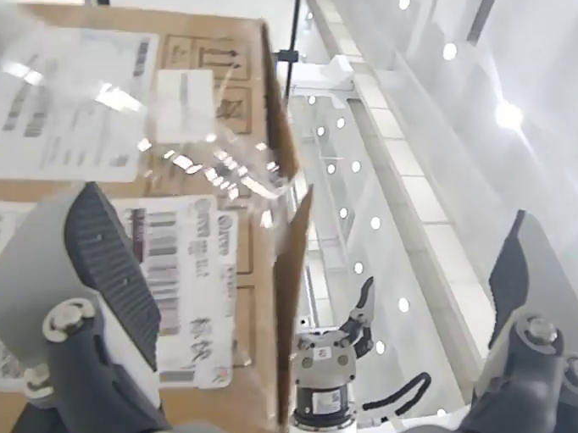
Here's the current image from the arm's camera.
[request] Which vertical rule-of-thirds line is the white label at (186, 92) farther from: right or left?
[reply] right
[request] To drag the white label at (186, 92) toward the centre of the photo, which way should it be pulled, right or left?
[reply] right
